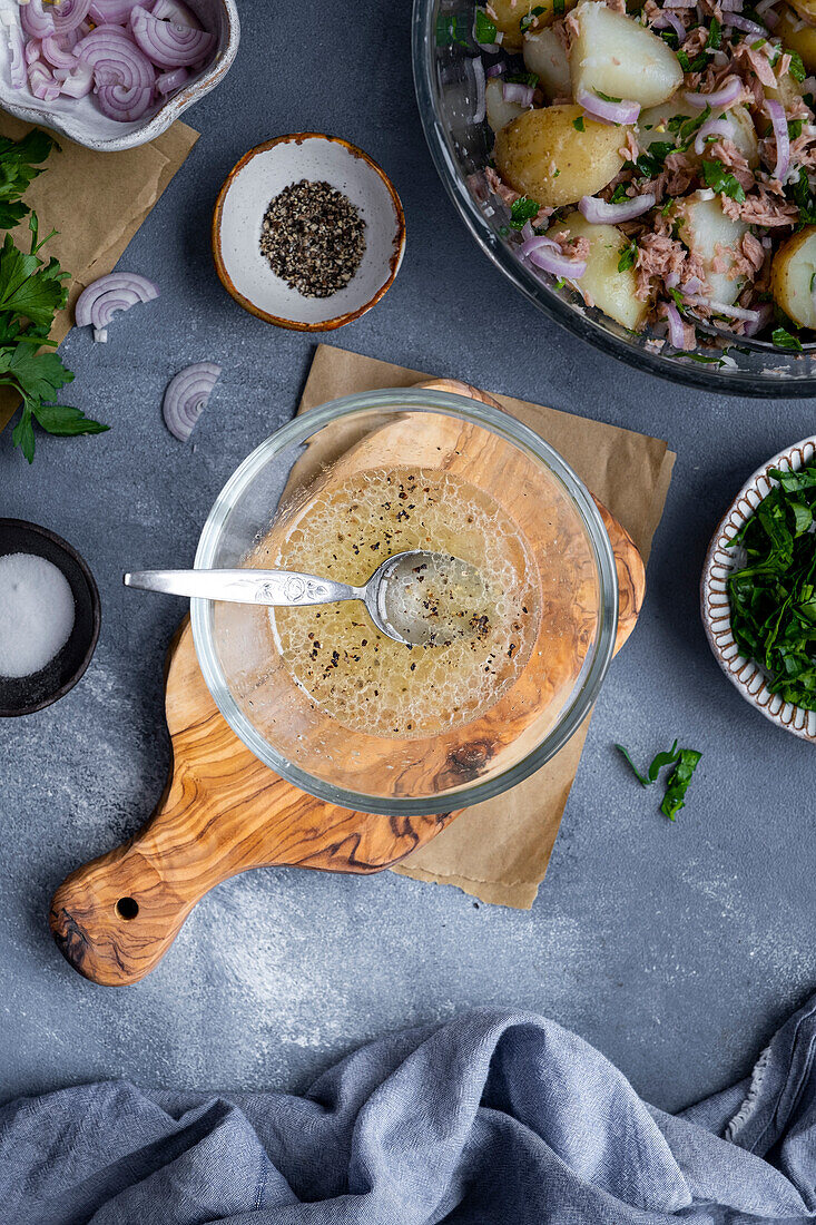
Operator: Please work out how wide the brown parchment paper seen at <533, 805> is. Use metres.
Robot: ~0.164 m
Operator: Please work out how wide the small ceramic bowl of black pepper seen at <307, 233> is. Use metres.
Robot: ~0.082 m
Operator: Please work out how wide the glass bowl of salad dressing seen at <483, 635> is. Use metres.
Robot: ~0.168 m
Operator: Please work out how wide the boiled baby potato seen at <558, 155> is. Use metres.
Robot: ~0.038 m
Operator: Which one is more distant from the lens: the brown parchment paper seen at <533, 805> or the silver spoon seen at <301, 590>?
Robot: the brown parchment paper
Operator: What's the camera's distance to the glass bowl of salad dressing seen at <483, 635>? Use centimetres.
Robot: ~54.2 cm
